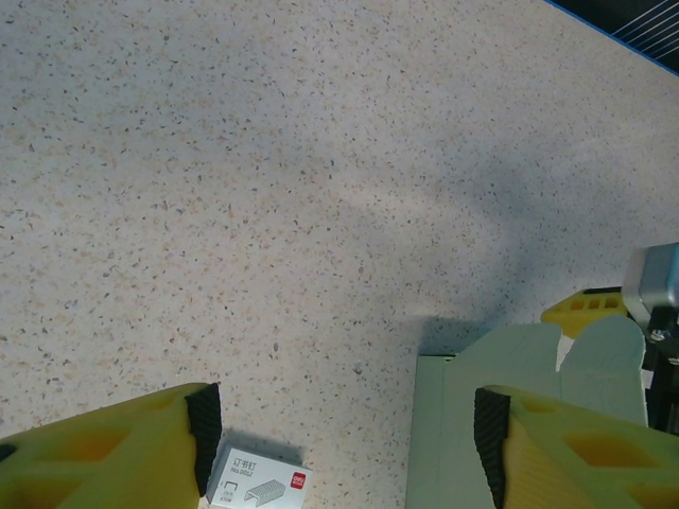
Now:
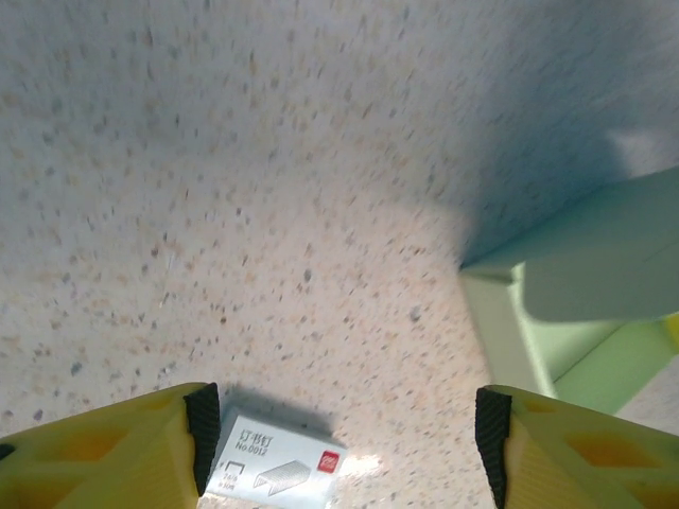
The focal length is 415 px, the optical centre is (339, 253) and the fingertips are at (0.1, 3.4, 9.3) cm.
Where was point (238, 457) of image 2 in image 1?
[232, 478]
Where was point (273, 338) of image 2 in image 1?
[254, 393]
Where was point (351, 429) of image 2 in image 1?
[316, 459]
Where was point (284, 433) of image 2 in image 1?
[265, 459]
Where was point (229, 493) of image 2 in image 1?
[228, 505]
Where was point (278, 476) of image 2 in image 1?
[262, 492]
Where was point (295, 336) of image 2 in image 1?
[269, 391]
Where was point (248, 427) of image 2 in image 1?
[239, 456]
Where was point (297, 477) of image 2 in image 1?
[276, 492]
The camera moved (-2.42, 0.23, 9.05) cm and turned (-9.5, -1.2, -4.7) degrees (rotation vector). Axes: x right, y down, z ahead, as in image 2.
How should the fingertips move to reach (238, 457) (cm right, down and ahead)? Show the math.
In image 1: (232, 478)
Lens distortion: small
Corrected for the turn = (232, 478) rotated by (9.5, 1.2, 4.7) degrees = (234, 387)
Parallax in y = 387 - 457 = -70 px
Pixels from centre = 387 - 253 = 134 px
Depth = (focal length * move down - pixels from centre * move ahead) / parallax = (415 * 0.23 - 134 * 9.05) / (-70) = (95.45 - 1212.7) / (-70) = -1117.25 / (-70) = 16.0 cm
Right of the camera = (x - centre x) * depth / focal length = (238 - 339) * 16.0 / 415 = -3.9 cm
Down from the camera = (y - centre y) * depth / focal length = (457 - 253) * 16.0 / 415 = 7.9 cm
Offset = (right, down, depth) - fingertips = (-3.9, 7.9, 16.0) - (0.1, 3.4, 9.3) = (-4.0, 4.5, 6.7) cm
Would the fingertips close on that exact spot? no
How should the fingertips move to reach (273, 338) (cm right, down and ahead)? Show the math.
In image 1: (254, 393)
Lens distortion: small
Corrected for the turn = (254, 393) rotated by (9.5, 1.2, 4.7) degrees = (258, 313)
Parallax in y = 313 - 338 = -25 px
Pixels from centre = 313 - 253 = 60 px
Depth = (focal length * move down - pixels from centre * move ahead) / parallax = (415 * 0.23 - 60 * 9.05) / (-25) = (95.45 - 543) / (-25) = -447.55 / (-25) = 17.9 cm
Right of the camera = (x - centre x) * depth / focal length = (273 - 339) * 17.9 / 415 = -2.8 cm
Down from the camera = (y - centre y) * depth / focal length = (338 - 253) * 17.9 / 415 = 3.7 cm
Offset = (right, down, depth) - fingertips = (-2.8, 3.7, 17.9) - (0.1, 3.4, 9.3) = (-2.9, 0.3, 8.6) cm
Would the fingertips close on that exact spot? no
